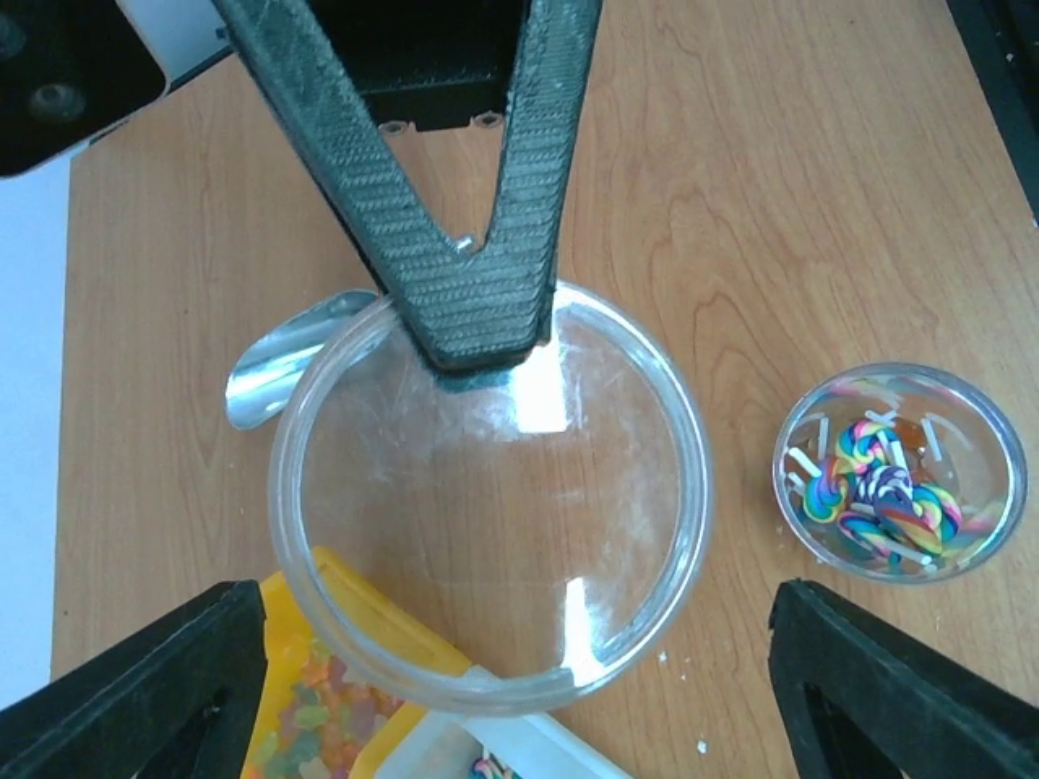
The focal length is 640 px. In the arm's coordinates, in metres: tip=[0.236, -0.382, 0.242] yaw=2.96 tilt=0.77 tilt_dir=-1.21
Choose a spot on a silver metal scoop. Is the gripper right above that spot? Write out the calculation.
Silver metal scoop: pixel (262, 382)
Going straight down, the gripper lands at: (737, 557)
Offset right in the image ≈ -0.258 m
Offset up in the image ≈ 0.098 m
Image right, in the arm's axes = (cos(yaw), sin(yaw)) = (cos(2.96), sin(2.96)) = (-0.984, 0.181)
Image up, in the arm's axes = (-sin(yaw), cos(yaw)) = (-0.181, -0.984)
Move = offset right · image right + offset up · image up = -0.258 · (-0.984, 0.181) + 0.098 · (-0.181, -0.984) = (0.236, -0.143) m
Target = tip + move = (0.236, -0.382) + (0.236, -0.143) = (0.472, -0.525) m
Length of the move = √(0.236² + (-0.143)²) = 0.276 m
Lined up (within 0.02 m)? 0.276 ≥ 0.02, so no
